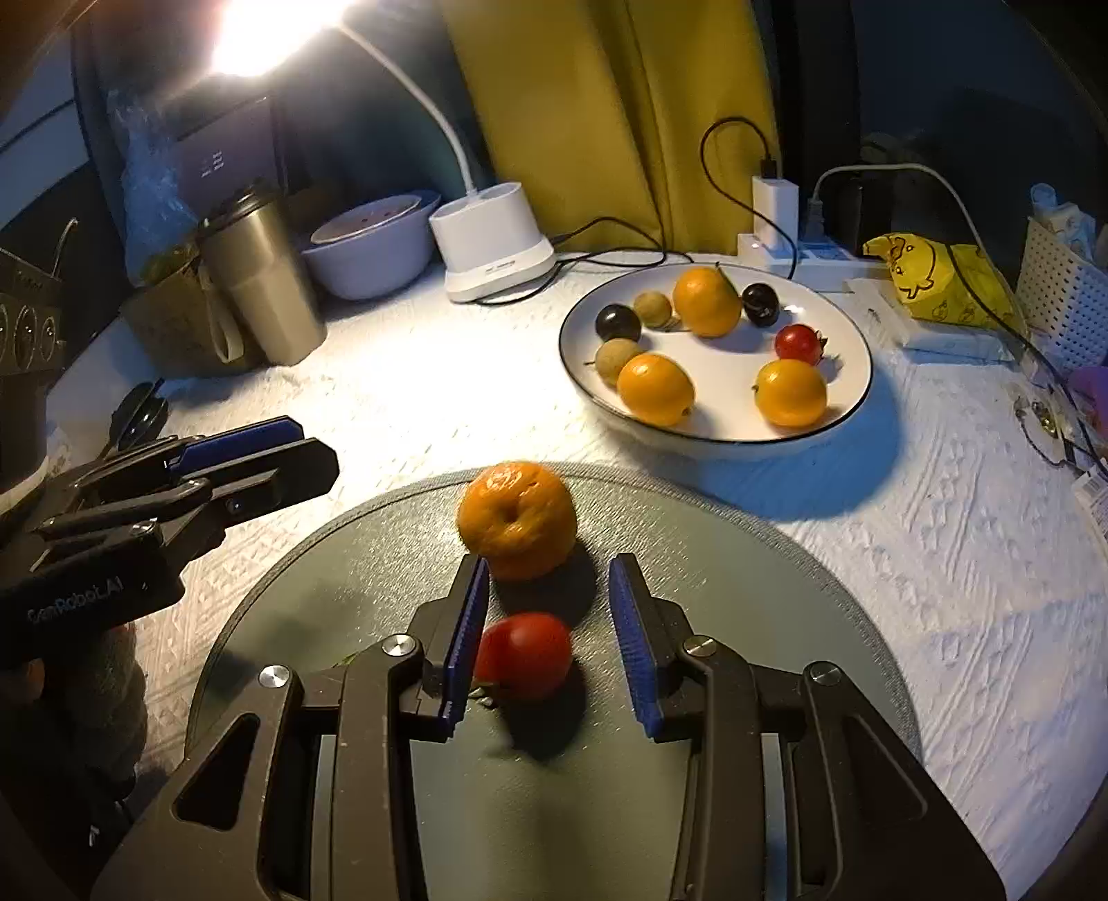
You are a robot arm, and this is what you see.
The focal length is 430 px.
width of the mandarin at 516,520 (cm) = 4.2
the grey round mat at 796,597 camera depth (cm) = 13.5
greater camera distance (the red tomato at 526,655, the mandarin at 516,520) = mandarin
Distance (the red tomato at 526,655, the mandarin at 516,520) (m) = 0.046
